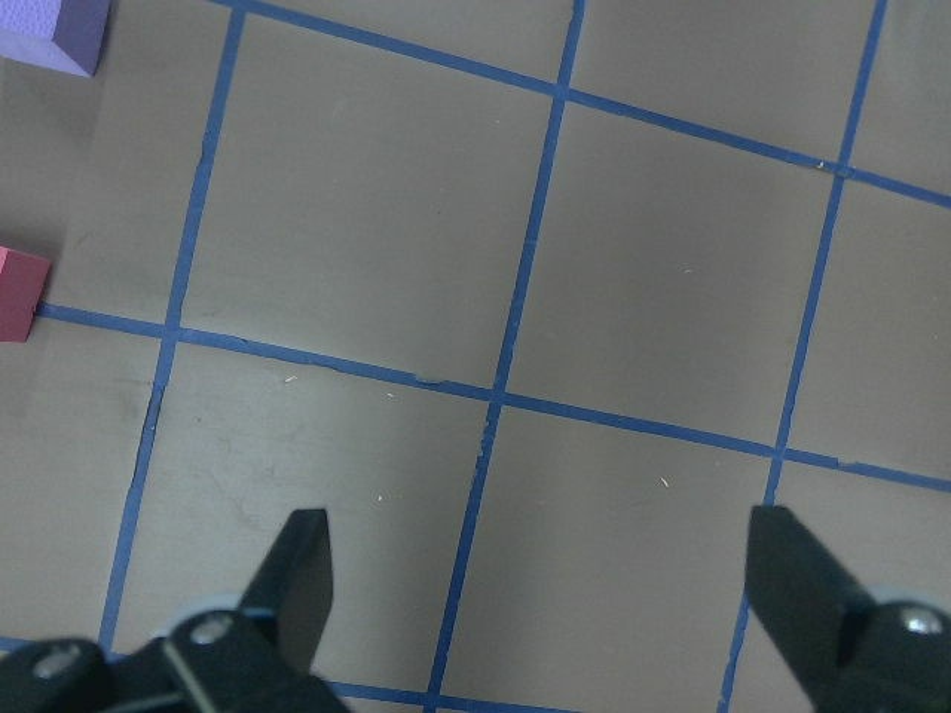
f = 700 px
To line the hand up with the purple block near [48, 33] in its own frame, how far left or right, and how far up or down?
Move the gripper 28.6 centimeters left and 17.6 centimeters up.
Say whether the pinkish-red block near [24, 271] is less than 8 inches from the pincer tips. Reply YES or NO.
NO.
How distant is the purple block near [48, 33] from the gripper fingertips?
My estimate: 44.9 centimeters.
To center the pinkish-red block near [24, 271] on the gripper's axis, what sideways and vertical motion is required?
Shift 31.5 centimeters left and 3.2 centimeters up.
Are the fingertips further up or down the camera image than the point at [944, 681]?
In the camera image, the fingertips appear further up.
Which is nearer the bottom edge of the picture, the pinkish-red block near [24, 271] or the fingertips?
The fingertips are nearer the bottom of the picture than the pinkish-red block near [24, 271].
